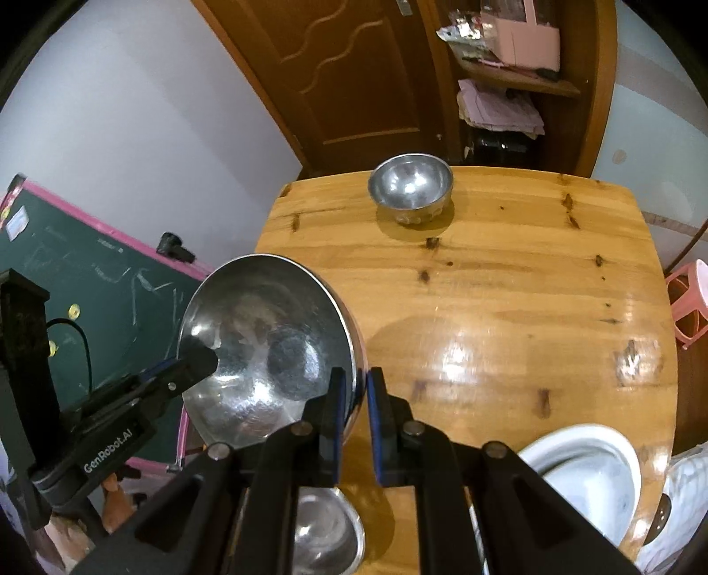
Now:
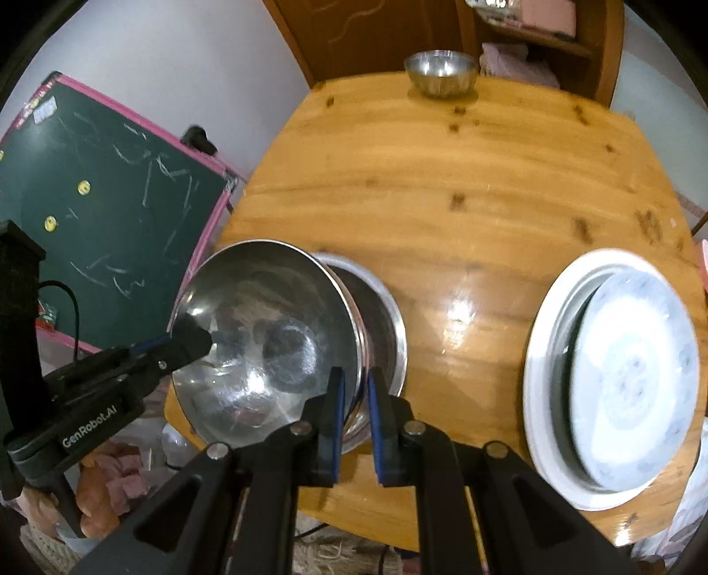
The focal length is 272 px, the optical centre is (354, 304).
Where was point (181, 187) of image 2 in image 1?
[167, 302]
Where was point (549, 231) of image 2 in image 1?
[507, 412]
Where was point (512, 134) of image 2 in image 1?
[488, 277]
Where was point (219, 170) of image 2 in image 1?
[200, 276]
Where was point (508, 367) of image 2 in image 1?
hidden
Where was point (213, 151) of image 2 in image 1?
[191, 259]
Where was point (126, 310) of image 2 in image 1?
hidden
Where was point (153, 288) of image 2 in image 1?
hidden
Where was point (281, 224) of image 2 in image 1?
hidden
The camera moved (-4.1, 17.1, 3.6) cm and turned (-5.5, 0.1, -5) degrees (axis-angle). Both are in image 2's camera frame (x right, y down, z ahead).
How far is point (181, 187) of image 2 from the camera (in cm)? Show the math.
Match in image 1: (167, 302)
Lens distortion: too large to triangulate
Depth by eye ≈ 48.2 cm
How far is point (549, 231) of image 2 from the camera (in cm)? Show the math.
Match in image 1: (507, 412)
Lens distortion: too large to triangulate
Depth by eye ≈ 20.3 cm
